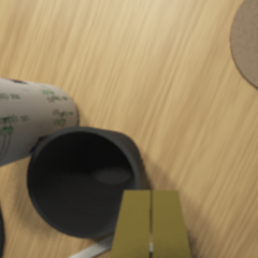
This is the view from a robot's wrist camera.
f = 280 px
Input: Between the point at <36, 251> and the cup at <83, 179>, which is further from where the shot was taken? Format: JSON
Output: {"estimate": "point at <36, 251>"}
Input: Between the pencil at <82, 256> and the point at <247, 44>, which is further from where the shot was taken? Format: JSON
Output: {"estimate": "pencil at <82, 256>"}
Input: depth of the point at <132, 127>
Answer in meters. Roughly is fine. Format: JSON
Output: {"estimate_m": 0.24}
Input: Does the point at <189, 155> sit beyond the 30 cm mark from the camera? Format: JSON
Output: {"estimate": false}
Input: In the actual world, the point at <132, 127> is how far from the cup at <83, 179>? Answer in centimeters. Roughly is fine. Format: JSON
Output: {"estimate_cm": 6}
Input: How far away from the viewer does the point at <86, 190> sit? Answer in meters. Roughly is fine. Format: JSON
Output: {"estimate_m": 0.22}
